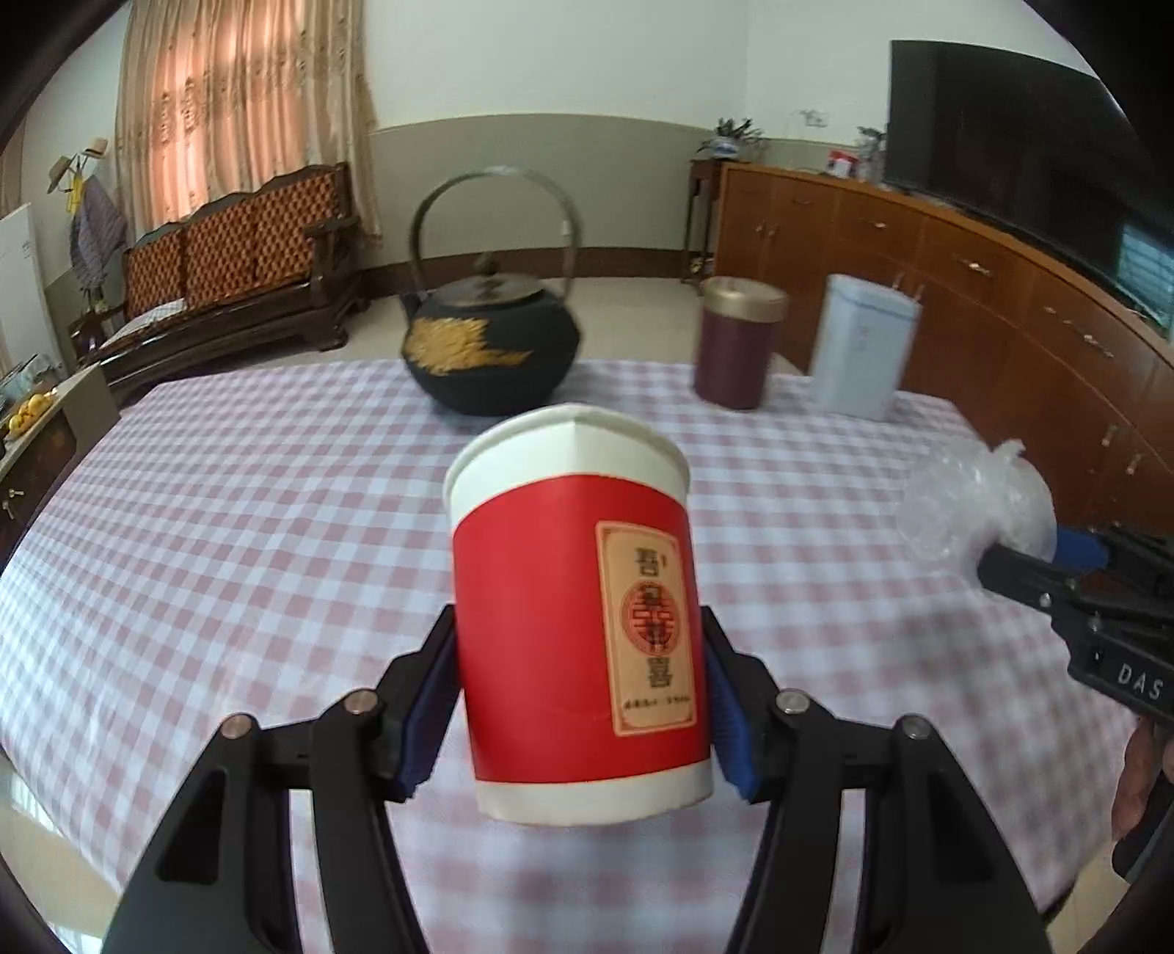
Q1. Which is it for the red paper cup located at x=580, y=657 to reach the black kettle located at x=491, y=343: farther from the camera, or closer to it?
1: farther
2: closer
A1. 1: farther

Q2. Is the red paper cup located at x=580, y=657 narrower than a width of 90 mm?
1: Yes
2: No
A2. 1: Yes

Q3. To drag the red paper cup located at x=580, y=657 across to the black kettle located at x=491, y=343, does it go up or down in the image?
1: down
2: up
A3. 2: up

